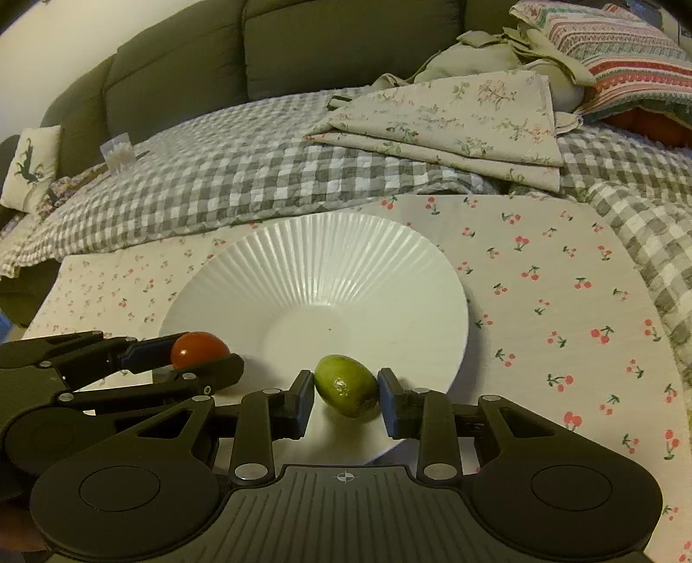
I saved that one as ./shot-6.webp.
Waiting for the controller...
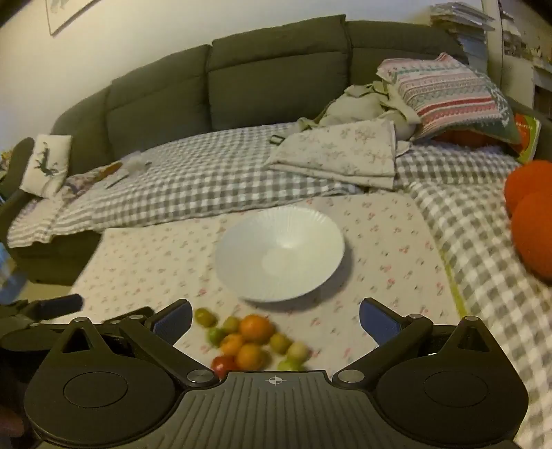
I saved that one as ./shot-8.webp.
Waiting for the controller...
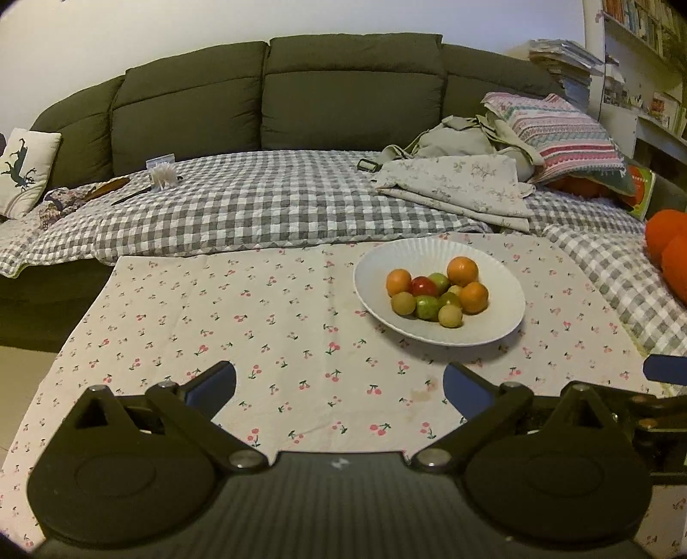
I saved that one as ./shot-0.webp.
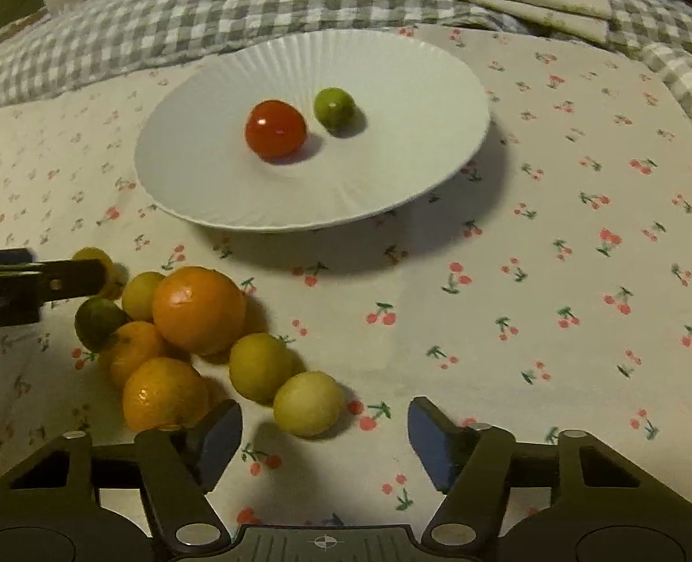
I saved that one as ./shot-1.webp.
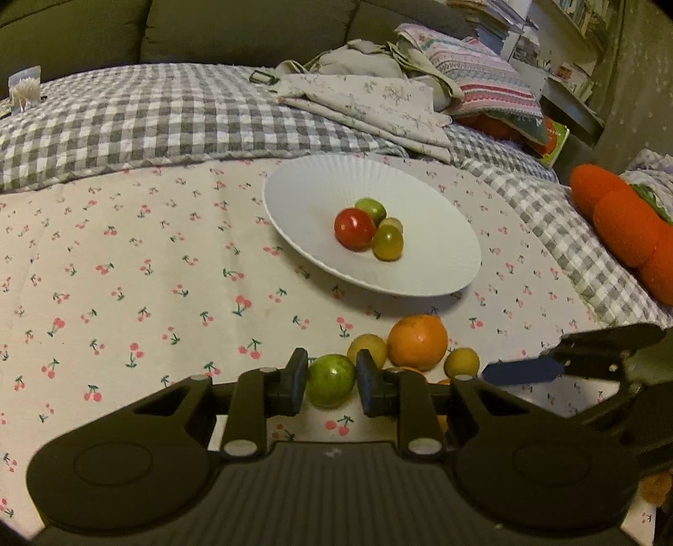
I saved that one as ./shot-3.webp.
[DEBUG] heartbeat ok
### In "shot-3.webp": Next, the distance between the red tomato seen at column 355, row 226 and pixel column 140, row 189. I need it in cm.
23.5

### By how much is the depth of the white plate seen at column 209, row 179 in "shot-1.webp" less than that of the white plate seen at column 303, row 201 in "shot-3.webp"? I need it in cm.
5.5

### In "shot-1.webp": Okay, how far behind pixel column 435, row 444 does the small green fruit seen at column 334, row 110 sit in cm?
15.9

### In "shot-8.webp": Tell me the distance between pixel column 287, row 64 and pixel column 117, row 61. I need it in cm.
98.9

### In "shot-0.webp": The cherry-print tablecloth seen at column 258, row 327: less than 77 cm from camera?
yes

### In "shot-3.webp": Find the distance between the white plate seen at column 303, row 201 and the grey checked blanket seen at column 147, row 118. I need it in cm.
24.2

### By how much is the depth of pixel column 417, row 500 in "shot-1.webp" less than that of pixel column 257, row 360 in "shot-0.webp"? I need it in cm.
18.4

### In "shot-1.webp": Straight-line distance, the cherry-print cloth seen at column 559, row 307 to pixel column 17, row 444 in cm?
28.4

